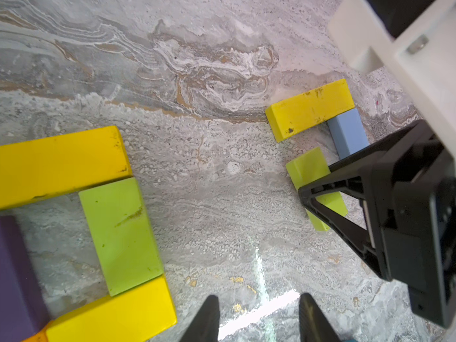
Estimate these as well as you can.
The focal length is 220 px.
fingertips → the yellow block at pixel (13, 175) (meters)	0.141
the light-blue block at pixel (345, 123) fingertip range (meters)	0.173
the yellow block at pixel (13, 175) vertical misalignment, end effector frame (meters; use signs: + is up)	0.038
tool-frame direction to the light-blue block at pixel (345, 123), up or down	up
